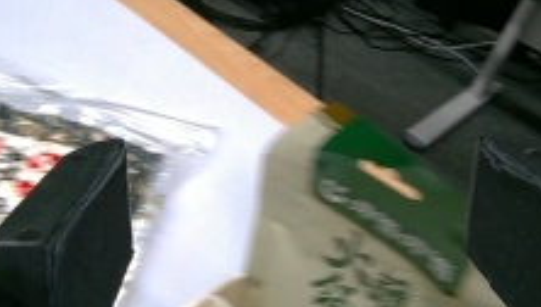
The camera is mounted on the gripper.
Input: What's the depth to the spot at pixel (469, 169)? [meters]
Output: It's about 1.525 m away.
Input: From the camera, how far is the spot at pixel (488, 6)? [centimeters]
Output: Depth: 198.7 cm.
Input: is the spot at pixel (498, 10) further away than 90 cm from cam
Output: yes
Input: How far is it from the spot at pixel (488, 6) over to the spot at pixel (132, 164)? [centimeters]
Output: Straight line: 193.6 cm.
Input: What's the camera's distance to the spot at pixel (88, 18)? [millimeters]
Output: The depth is 506 mm.
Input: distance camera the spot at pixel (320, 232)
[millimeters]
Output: About 240 mm from the camera.
